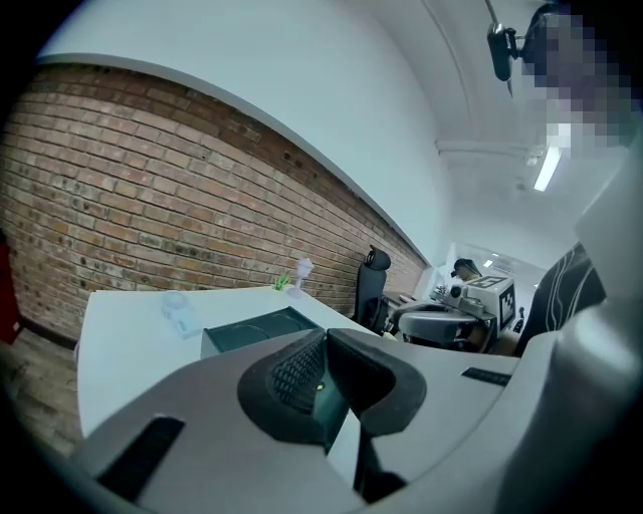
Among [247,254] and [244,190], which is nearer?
[244,190]

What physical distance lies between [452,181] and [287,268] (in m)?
3.407

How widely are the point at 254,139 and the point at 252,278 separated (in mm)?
682

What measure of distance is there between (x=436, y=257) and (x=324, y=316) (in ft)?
9.992

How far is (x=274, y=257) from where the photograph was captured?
0.797 meters

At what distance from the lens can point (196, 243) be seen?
0.545m

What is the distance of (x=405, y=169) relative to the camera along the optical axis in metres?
1.080

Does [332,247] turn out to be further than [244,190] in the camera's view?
Yes

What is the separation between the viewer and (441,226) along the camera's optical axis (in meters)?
2.279

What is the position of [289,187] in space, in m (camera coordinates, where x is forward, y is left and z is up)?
(0.727, 0.165, 0.356)

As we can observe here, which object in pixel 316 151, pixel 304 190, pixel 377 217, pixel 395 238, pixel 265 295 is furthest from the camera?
pixel 395 238

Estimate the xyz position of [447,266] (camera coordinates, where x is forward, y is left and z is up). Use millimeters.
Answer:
(2713, -2693, -216)

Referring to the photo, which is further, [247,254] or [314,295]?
[314,295]

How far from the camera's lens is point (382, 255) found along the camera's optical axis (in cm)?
108.8

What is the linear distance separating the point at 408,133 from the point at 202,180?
59.84 inches

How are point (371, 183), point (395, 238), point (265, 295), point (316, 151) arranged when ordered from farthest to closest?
1. point (395, 238)
2. point (371, 183)
3. point (316, 151)
4. point (265, 295)

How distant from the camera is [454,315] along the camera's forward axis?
0.486 feet

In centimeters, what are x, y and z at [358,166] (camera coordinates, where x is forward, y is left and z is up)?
(77.8, -20.5, 51.7)

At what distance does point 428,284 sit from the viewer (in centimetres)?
263.8

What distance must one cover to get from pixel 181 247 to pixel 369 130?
1167 mm

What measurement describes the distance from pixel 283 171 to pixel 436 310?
79.2cm

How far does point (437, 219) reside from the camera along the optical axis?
1994mm

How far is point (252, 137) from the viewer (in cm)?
53.9
